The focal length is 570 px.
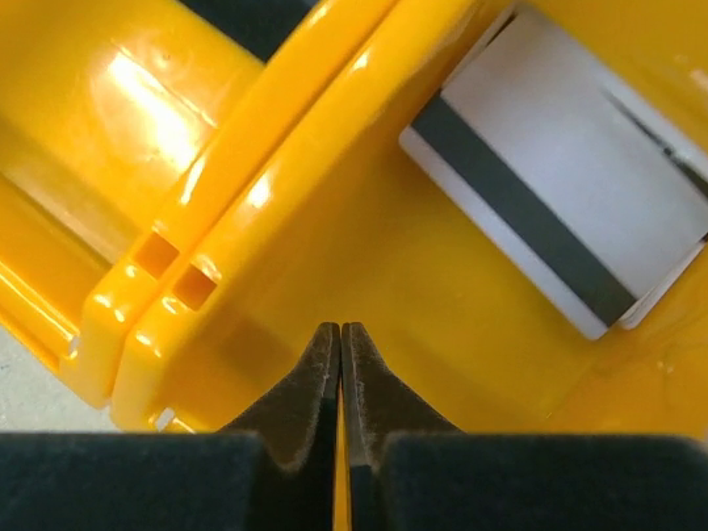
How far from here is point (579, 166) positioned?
0.563ft

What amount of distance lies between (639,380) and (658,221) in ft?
0.158

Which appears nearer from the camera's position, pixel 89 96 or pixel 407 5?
pixel 407 5

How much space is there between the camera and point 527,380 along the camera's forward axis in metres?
0.185

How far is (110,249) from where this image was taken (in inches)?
7.21

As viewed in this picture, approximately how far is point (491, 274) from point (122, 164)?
0.405 feet

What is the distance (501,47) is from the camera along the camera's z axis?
0.172 meters

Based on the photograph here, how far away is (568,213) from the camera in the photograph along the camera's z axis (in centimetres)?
17.2

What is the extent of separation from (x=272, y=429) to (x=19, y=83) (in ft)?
0.526

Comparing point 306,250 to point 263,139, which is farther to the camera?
point 306,250

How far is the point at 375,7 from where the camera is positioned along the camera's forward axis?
10.7 centimetres

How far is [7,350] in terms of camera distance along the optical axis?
0.612 ft

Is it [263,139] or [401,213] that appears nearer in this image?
[263,139]

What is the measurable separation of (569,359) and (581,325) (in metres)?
0.017

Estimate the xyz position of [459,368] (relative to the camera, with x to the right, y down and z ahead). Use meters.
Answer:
(0.034, 0.034, 0.185)

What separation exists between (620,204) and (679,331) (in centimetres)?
4.0

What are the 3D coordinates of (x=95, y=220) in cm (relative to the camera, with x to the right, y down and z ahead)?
(-8.3, -1.5, 18.3)

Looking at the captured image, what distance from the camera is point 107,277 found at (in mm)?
109

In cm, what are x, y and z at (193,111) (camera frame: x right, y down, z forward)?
(-5.1, -4.9, 18.1)

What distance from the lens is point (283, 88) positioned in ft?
0.354
